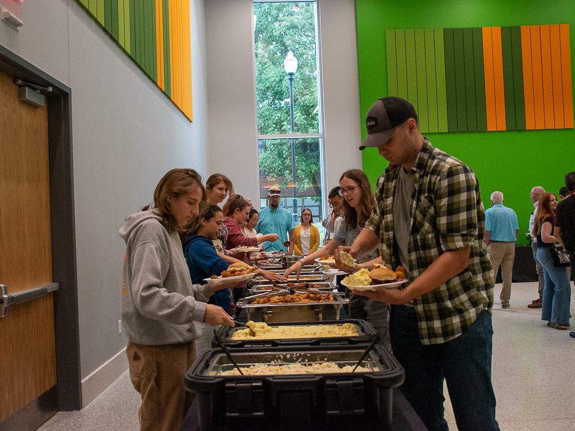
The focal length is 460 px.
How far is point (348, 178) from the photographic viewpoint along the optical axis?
2.70m

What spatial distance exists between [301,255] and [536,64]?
24.9ft

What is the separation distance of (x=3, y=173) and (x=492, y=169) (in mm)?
8761

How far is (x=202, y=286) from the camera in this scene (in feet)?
7.02

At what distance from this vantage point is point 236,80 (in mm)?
9440

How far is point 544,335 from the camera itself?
15.6 feet

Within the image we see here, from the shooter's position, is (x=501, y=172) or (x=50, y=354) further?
(x=501, y=172)

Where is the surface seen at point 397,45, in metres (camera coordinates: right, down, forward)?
(2.17, -3.36, 9.18)

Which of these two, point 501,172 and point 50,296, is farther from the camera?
point 501,172

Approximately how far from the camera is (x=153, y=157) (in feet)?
17.4

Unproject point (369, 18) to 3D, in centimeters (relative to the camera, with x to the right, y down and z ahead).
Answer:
(164, -393, 924)

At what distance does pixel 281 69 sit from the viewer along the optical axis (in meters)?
9.77

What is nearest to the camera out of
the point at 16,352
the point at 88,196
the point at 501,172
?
the point at 16,352

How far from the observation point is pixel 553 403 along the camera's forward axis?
3054 mm

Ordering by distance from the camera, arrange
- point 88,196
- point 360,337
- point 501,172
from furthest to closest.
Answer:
point 501,172 → point 88,196 → point 360,337

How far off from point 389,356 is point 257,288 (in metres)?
1.62

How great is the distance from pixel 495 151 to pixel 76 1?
8.18 metres

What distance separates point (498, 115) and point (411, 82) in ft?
6.05

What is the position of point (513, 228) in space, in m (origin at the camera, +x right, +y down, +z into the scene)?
(3.11, 0.18, 6.41)

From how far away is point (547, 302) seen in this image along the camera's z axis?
208 inches

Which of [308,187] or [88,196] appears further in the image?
[308,187]

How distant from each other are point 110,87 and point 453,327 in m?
3.51

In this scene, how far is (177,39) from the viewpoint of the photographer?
6.53 m
